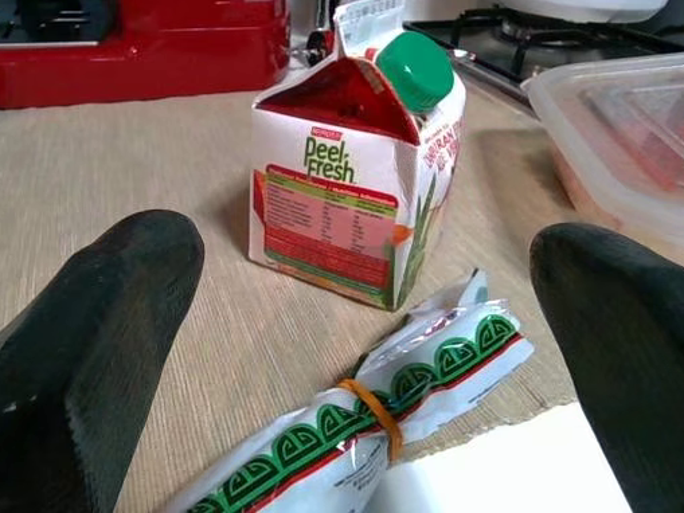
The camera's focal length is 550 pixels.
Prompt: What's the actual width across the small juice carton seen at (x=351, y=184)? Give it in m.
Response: 0.080 m

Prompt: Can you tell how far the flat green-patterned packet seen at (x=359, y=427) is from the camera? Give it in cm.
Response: 14.3 cm

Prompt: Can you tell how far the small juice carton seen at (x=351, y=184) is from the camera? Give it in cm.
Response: 19.9 cm

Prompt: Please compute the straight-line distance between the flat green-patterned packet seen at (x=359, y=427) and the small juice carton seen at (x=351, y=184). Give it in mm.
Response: 85 mm

